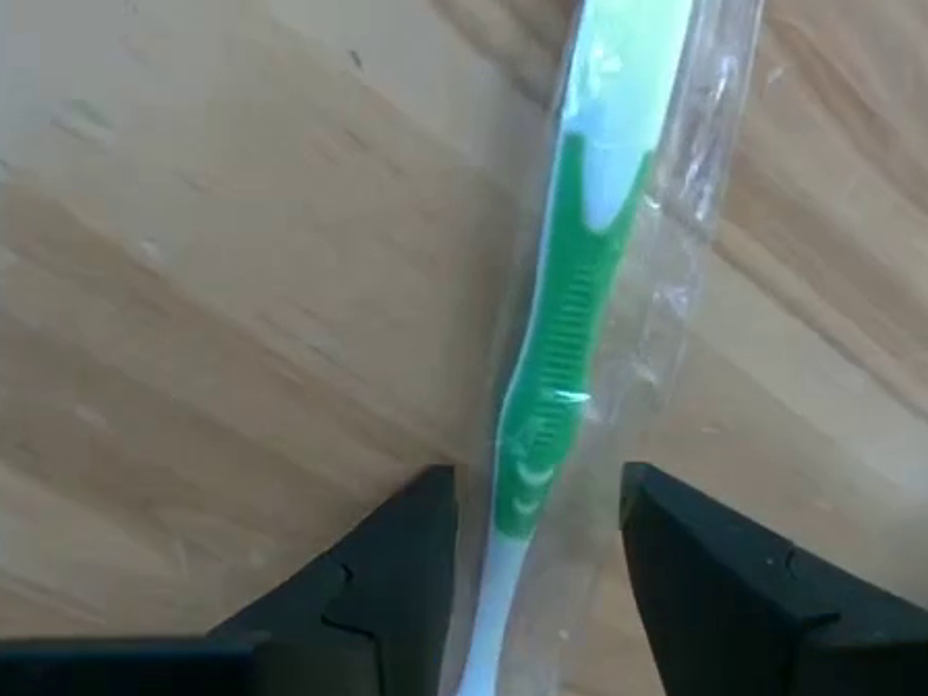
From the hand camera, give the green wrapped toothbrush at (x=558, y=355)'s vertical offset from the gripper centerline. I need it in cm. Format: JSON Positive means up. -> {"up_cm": 2.7}
